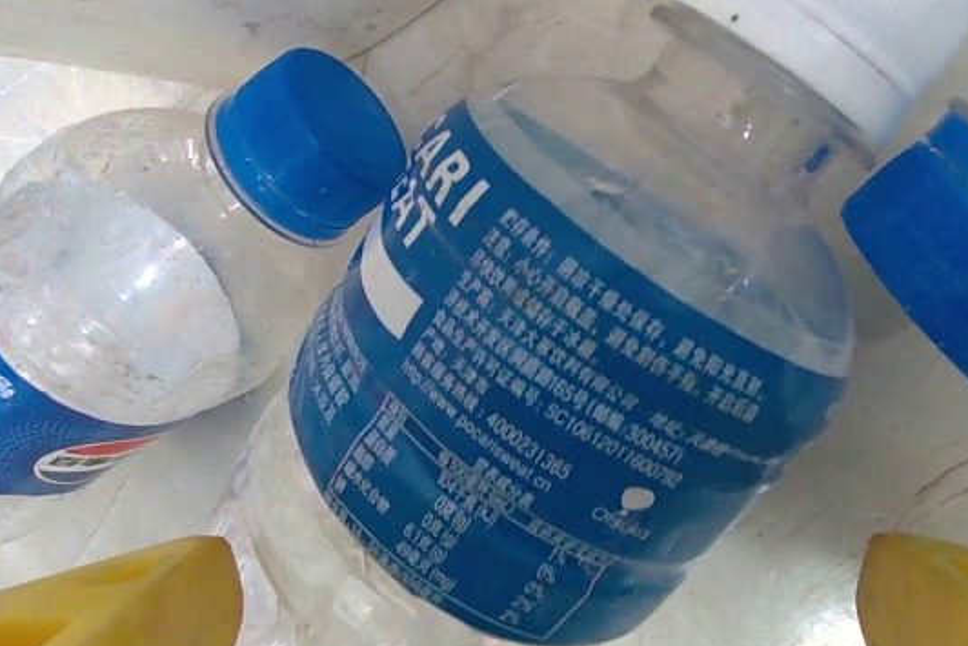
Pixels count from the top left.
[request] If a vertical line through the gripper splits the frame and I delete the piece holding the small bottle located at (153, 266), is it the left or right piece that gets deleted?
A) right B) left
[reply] B
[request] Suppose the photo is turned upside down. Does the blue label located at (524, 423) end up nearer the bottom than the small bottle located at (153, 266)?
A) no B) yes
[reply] A
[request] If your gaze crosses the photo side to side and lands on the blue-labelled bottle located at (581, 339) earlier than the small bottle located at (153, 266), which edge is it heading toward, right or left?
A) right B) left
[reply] B
